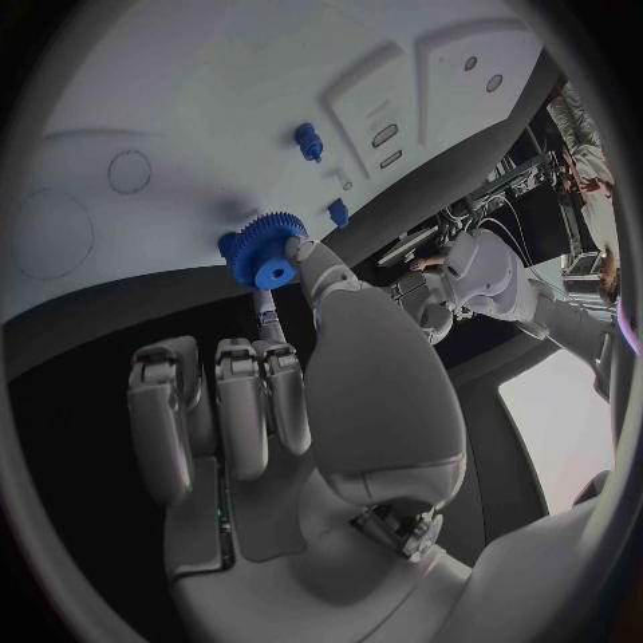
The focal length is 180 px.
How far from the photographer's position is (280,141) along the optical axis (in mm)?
91

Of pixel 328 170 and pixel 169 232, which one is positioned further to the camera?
pixel 328 170

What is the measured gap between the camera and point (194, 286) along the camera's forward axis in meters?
0.20

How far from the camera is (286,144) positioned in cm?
9.5

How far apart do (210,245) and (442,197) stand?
0.51 meters

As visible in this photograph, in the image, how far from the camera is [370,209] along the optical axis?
26.5 centimetres

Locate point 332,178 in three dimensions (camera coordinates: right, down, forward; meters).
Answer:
(0.016, -0.109, 0.152)

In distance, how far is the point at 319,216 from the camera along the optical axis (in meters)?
0.21

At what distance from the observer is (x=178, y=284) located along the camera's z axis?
169 millimetres

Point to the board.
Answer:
[161,107]

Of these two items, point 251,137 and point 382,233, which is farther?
point 382,233

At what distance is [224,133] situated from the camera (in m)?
0.07

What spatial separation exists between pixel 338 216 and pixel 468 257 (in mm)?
175

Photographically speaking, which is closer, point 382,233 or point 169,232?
point 169,232

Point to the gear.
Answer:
[267, 252]

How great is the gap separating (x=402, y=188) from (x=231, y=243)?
259 mm

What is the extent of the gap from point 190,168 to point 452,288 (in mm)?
310

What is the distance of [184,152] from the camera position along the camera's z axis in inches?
2.43

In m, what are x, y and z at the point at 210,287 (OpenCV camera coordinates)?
(-0.148, -0.038, 0.226)
